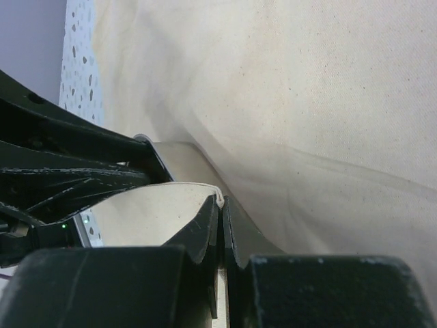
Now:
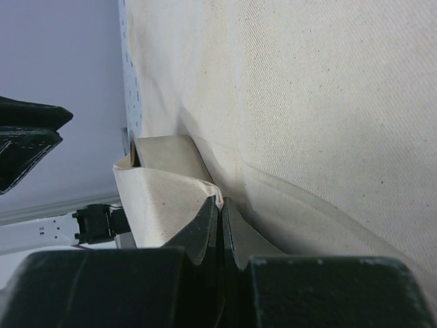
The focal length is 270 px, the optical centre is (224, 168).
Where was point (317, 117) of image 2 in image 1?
[394, 115]
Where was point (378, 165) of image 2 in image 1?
out of view
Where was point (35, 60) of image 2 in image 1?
out of view
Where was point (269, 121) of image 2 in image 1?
[334, 119]
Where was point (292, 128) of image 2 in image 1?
[364, 123]
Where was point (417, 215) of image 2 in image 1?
out of view
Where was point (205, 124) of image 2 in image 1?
[235, 122]
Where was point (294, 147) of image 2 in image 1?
[365, 139]
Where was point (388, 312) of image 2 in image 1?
on the gripper
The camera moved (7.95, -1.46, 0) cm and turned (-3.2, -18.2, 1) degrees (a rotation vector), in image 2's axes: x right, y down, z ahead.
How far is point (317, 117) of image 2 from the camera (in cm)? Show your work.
Same point in image 1: (394, 115)
Lens distortion: small
Corrected for the turn = (394, 115) rotated by (3.2, 18.2, -1) degrees = (553, 74)
Shift in x = 553 - 317 = 236 px
Pixels from centre = 553 - 224 = 329 px
Depth = (focal length × move right - pixels from centre × move ahead) / shift = (270 × 7.95 - 329 × 0) / 236 = (2146.5 - 0) / 236 = 2146.5 / 236 = 9.1 cm
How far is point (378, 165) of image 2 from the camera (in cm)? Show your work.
Same point in image 1: out of view, so can't triangulate
Depth by eye ≈ 7.1 cm
